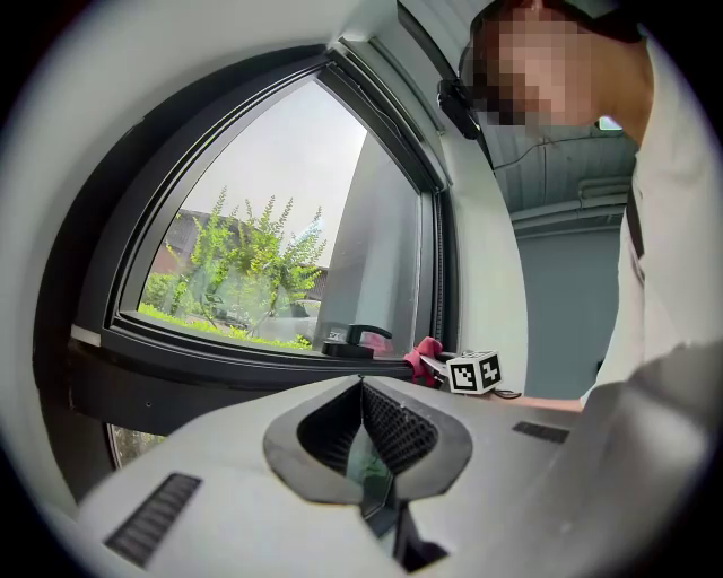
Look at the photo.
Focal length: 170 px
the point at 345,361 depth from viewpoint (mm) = 255
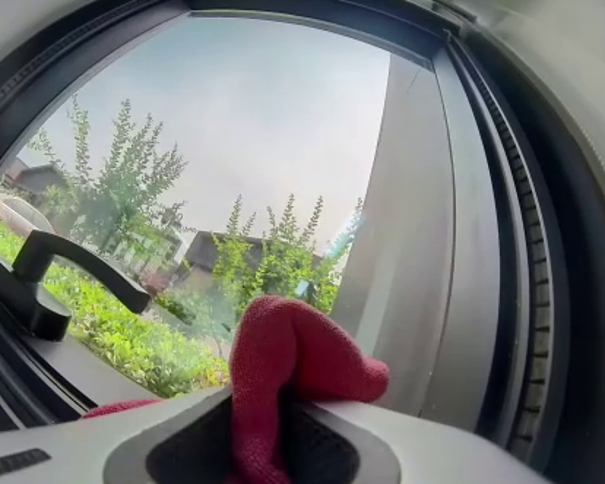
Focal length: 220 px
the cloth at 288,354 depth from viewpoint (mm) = 88
